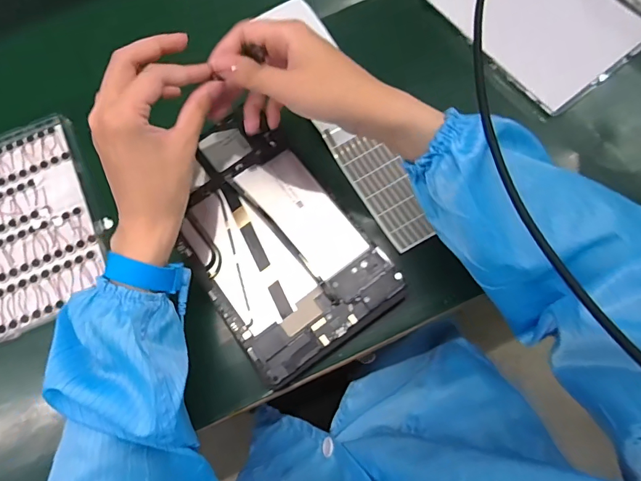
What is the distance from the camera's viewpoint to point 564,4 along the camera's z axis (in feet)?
1.672

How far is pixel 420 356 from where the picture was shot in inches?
21.55

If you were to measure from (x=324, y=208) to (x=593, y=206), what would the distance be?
20.7 centimetres

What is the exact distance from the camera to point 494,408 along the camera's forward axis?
0.533 meters

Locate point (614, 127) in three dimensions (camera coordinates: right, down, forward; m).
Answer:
(0.328, -0.127, 0.498)

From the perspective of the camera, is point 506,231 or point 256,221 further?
point 256,221

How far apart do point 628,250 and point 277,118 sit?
27.6 centimetres

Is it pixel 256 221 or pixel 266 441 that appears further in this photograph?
pixel 266 441

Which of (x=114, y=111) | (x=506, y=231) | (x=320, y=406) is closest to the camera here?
(x=114, y=111)

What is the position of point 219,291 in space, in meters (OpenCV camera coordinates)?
(-0.093, 0.047, 0.371)

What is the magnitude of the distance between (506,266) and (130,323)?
0.269 meters

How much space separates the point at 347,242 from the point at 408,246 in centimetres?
6.4

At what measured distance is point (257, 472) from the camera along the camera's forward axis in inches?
20.45

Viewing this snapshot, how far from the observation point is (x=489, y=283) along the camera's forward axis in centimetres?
32.7

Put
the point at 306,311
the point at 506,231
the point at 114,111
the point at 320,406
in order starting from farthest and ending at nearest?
the point at 320,406 → the point at 306,311 → the point at 506,231 → the point at 114,111

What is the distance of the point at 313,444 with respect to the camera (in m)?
0.462

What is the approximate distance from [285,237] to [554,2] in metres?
0.434

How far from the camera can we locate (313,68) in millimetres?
290

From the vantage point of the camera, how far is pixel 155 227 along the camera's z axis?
0.291 metres

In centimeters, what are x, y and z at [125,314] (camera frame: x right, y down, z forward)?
(-13.7, 5.2, 27.8)

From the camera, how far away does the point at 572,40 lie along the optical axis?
521mm

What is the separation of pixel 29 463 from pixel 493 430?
1.618ft

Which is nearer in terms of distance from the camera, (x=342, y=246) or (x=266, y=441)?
(x=342, y=246)
